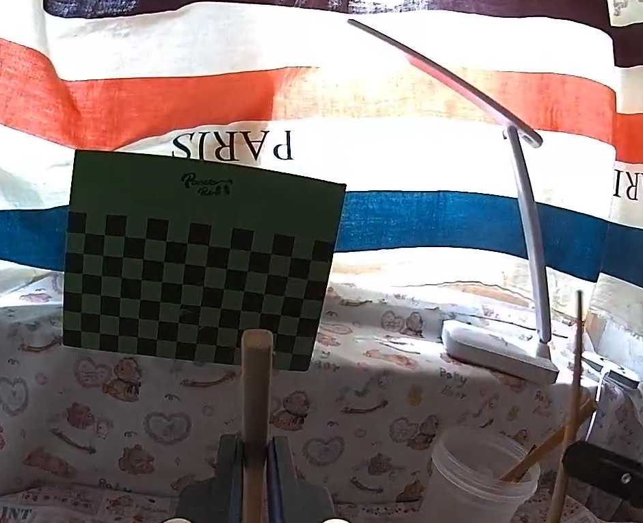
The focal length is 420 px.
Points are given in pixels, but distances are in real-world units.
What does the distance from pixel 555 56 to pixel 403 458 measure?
43.8cm

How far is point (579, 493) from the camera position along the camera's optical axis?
0.432m

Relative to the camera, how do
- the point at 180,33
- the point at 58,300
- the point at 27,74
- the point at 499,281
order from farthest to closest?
the point at 499,281 > the point at 58,300 > the point at 180,33 > the point at 27,74

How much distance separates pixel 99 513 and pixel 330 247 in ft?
0.896

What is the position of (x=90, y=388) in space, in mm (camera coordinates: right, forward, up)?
(-172, 269, -91)

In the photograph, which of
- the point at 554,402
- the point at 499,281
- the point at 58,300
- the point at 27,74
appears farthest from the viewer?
the point at 499,281

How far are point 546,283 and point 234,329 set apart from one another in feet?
1.048

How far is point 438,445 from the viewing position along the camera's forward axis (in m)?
0.312

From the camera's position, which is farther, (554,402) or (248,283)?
(554,402)

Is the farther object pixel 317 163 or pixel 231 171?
pixel 317 163

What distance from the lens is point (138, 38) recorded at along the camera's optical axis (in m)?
0.275

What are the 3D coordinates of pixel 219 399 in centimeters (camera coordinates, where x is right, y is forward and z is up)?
(-7.6, 29.7, -10.3)

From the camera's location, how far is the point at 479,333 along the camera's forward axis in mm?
423

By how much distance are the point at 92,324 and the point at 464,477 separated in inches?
11.31

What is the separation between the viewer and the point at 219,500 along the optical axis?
7.4 cm

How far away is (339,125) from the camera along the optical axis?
428 mm

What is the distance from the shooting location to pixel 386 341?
0.401m

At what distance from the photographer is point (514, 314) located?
522 millimetres

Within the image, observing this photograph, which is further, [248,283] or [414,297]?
[414,297]

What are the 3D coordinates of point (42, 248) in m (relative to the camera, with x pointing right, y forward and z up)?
(-0.226, 0.291, 0.020)

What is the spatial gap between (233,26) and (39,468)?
0.404 m

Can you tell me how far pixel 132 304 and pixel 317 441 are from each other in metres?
0.190

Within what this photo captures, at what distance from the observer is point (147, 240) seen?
24.4 centimetres
